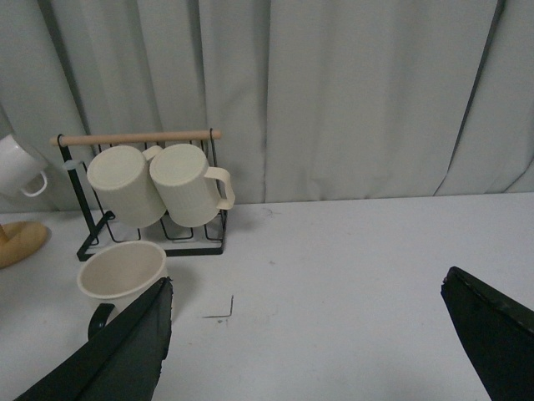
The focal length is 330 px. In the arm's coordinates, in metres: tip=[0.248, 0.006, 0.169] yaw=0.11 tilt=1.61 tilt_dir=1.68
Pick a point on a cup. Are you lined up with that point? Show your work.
Cup: pixel (121, 271)
Going straight down, the gripper lands: below the picture
Offset right in the picture ≈ -0.194 m
Offset up in the picture ≈ 0.246 m
Picture right, in the arm's axes = (cos(yaw), sin(yaw)) = (cos(0.11), sin(0.11)) = (0.994, 0.110)
Picture up, in the arm's axes = (-sin(yaw), cos(yaw)) = (-0.110, 0.994)
Move = offset right * picture right + offset up * picture up = -0.194 * (0.994, 0.110) + 0.246 * (-0.110, 0.994) = (-0.220, 0.223) m
Target = tip + move = (0.248, 0.006) + (-0.220, 0.223) = (0.028, 0.229) m
Distance to move = sqrt((-0.220)^2 + 0.223^2) = 0.313 m
Lined up (within 0.02 m)? 0.313 >= 0.02, so no
